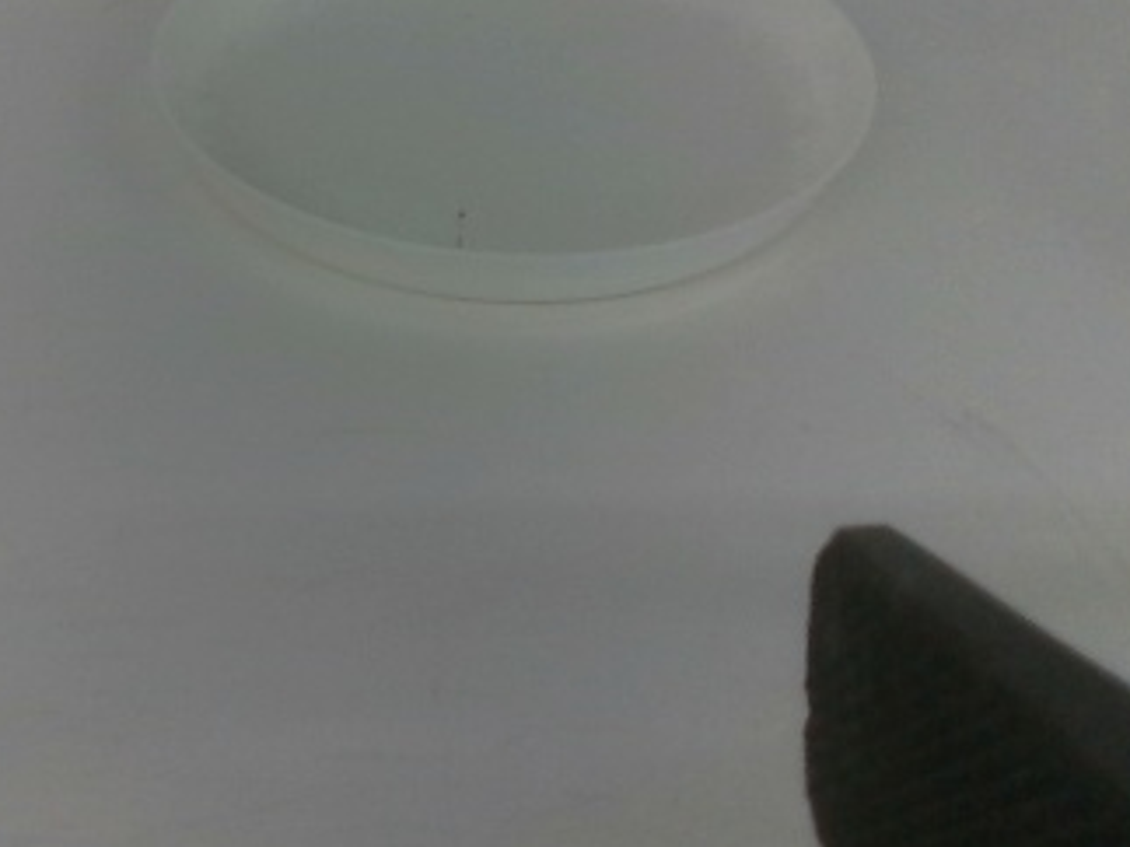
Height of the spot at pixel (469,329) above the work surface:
0.0 cm.
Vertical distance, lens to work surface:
21.6 cm.
